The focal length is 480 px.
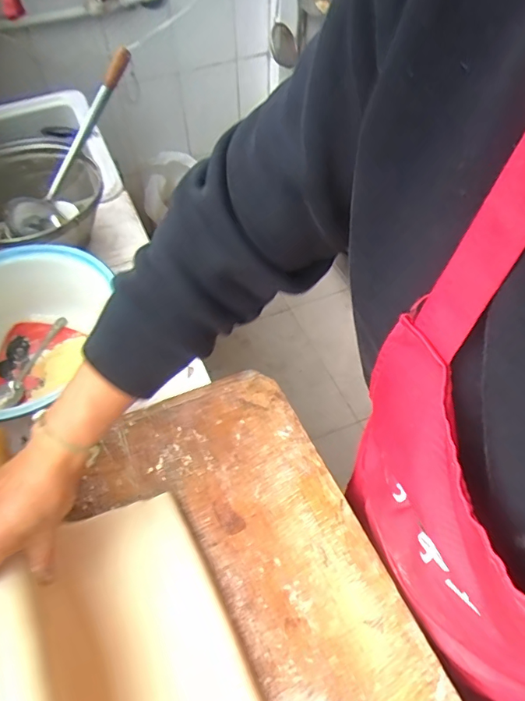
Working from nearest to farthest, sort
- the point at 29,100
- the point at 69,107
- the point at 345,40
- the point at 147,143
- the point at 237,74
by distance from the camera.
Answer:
the point at 345,40
the point at 29,100
the point at 69,107
the point at 147,143
the point at 237,74

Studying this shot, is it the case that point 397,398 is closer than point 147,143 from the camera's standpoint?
Yes

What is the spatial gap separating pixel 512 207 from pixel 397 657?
449 mm

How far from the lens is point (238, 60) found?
1.559 metres

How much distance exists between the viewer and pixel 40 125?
111.9cm

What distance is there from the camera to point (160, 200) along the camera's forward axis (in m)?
1.546

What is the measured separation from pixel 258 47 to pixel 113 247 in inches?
41.38

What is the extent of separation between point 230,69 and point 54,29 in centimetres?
56.2

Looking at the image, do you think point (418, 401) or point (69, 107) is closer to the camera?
point (418, 401)

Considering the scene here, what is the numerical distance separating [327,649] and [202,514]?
0.184m

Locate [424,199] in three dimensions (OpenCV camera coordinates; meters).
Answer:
(0.071, -0.066, 0.211)

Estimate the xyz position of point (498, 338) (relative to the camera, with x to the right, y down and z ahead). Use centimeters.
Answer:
(8.9, -0.4, 18.3)

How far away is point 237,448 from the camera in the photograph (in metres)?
0.577

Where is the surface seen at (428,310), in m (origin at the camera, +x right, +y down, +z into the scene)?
(0.072, -0.017, 0.211)

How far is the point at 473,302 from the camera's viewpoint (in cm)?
18.8

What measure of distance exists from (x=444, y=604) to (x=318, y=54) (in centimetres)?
40.4

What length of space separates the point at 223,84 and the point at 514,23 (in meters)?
1.617

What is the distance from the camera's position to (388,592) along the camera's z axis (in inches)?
19.20

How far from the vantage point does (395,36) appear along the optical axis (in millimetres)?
191

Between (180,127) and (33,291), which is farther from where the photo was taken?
(180,127)

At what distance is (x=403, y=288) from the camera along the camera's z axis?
229 millimetres

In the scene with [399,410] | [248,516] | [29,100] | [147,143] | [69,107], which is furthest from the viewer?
[147,143]

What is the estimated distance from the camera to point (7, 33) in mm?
1191
